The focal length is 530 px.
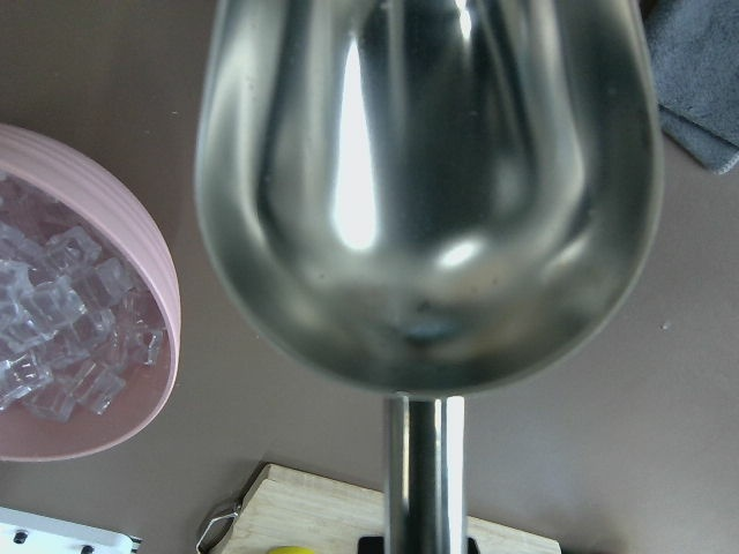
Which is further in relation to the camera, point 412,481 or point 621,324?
point 621,324

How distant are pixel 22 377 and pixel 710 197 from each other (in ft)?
1.433

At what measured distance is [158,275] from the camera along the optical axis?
10.12 inches

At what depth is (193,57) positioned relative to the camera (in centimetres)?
27.8

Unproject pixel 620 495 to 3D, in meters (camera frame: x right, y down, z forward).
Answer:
(0.247, 0.218, 0.527)

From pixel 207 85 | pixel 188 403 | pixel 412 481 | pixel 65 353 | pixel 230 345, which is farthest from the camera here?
pixel 188 403

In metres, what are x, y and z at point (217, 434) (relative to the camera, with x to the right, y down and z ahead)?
(-0.129, 0.134, 0.448)

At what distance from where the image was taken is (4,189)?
284mm

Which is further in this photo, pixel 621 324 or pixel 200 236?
pixel 621 324

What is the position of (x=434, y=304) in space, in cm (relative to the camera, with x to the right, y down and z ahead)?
(1.2, 0.5, 9.7)

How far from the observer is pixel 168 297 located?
0.264 metres

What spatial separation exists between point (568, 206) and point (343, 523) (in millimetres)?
468

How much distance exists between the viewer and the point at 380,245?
0.323 ft

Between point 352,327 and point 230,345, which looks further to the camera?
point 230,345

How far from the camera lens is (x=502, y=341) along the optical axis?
10.8cm

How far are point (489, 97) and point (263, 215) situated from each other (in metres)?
0.059

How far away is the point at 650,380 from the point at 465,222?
15.85 inches

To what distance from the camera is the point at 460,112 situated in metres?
0.119

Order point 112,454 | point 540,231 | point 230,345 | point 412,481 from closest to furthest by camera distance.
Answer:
point 412,481 < point 540,231 < point 230,345 < point 112,454

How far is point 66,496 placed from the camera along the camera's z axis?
0.489m

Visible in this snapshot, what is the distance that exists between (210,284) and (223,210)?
10.20 inches

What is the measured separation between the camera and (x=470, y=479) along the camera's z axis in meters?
0.501

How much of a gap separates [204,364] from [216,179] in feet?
1.023
